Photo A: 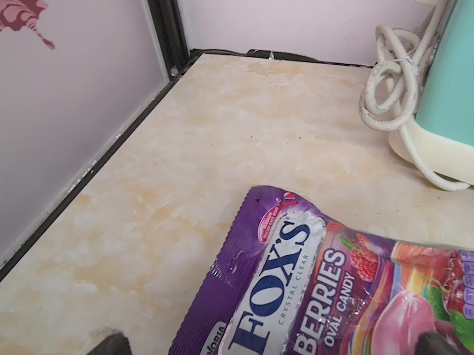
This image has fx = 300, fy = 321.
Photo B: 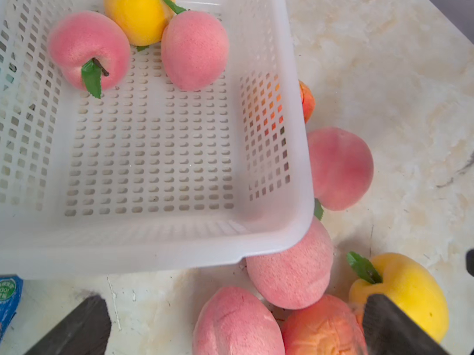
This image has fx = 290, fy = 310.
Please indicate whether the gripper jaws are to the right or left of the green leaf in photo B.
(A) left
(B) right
(A) left
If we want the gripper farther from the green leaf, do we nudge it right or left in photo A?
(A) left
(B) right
(A) left
